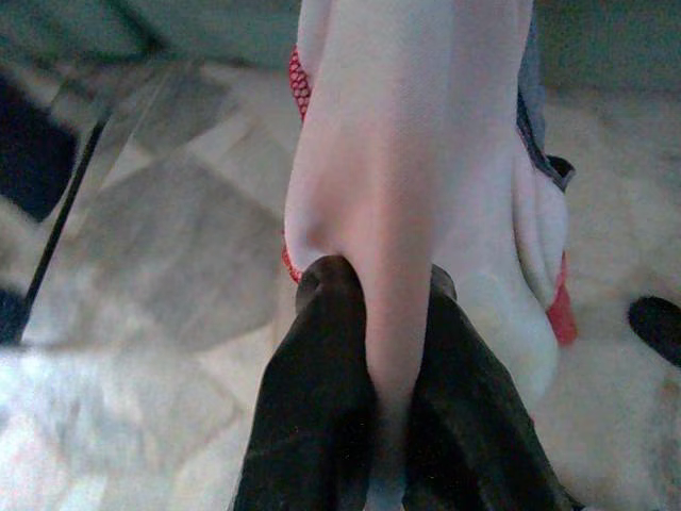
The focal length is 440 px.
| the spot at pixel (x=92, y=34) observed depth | 78.6 cm |
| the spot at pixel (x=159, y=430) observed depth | 65.4 cm |
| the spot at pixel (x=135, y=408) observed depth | 67.5 cm |
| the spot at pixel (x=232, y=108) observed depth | 81.3 cm |
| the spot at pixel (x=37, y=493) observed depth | 67.2 cm |
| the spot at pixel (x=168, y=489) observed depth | 62.3 cm |
